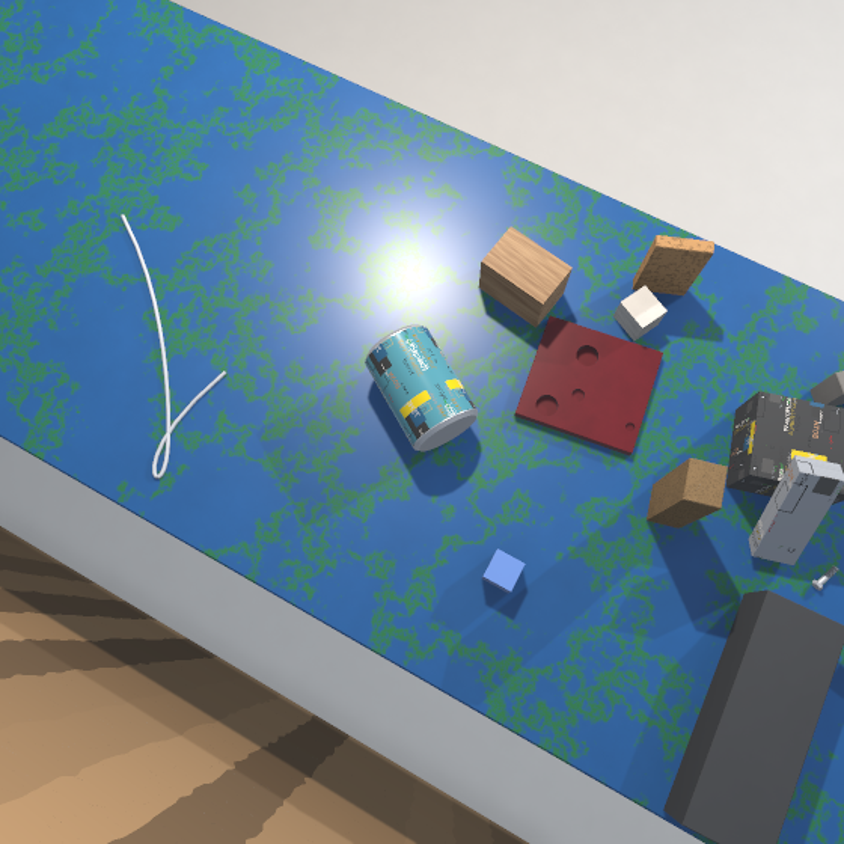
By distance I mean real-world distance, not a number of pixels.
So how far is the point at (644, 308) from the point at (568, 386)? Around 0.11 metres
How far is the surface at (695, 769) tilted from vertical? Around 1 deg
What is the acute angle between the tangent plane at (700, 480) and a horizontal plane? Around 0 deg
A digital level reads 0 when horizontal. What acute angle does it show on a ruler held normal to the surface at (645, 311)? Around 90 deg
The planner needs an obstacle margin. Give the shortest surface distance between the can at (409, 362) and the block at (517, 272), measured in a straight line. Around 0.09 metres
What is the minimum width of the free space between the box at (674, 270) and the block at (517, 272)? Around 0.08 metres
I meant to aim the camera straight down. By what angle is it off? Around 16 deg
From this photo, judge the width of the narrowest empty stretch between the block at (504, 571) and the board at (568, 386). Around 0.14 metres
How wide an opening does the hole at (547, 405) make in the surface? Around 0.02 metres
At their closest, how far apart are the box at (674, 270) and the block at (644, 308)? Around 0.01 metres
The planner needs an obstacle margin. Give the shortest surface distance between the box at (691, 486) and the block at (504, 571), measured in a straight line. Around 0.13 metres
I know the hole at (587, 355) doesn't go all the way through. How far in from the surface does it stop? Around 0.01 metres
